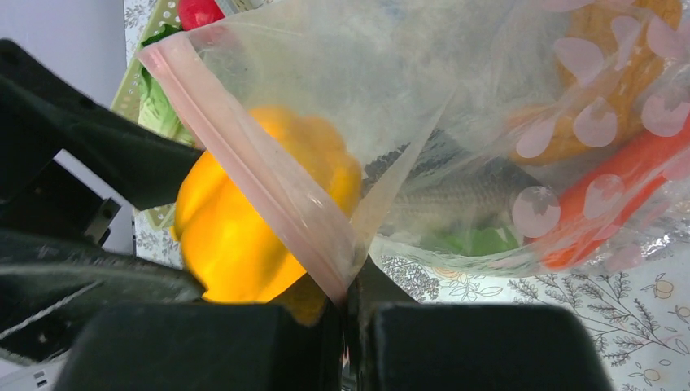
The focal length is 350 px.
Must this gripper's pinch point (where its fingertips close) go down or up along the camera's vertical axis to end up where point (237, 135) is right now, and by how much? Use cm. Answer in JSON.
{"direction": "up", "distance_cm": 3.8}

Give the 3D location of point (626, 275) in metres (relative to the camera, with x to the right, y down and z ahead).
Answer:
(0.214, 0.058, 0.267)

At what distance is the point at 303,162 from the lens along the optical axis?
132 mm

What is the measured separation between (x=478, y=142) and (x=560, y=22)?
0.108 m

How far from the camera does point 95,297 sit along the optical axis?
0.137 meters

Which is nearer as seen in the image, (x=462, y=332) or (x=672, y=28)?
(x=462, y=332)

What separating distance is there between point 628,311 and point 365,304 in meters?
0.294

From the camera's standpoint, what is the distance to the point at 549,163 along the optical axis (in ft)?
0.890

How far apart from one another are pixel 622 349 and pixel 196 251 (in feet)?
1.053

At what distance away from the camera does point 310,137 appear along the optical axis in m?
0.144

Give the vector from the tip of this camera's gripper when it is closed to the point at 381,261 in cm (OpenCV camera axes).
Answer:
(3.7, 5.0, 23.5)

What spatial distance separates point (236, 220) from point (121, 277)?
0.156ft

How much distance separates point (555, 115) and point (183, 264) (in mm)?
275

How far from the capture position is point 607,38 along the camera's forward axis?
0.254m

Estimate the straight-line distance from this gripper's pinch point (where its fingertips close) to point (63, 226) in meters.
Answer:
0.139

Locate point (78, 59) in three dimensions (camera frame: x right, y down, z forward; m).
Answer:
(-0.502, -0.260, 0.647)

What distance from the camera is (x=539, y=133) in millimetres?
274

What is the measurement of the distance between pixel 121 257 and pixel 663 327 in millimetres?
351

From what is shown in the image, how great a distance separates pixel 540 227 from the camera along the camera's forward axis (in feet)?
0.874

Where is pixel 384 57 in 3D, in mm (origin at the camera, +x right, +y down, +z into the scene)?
(35, -138, 341)

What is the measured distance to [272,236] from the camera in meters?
0.130

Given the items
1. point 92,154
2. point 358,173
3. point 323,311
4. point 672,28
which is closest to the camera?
point 323,311

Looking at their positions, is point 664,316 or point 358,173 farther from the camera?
point 664,316

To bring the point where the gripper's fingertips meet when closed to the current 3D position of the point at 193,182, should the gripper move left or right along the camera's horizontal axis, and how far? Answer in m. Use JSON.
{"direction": "left", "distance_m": 0.063}

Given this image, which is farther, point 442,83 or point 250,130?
point 442,83

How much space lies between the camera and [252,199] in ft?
0.350

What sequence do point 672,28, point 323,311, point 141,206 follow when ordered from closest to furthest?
point 323,311 < point 141,206 < point 672,28
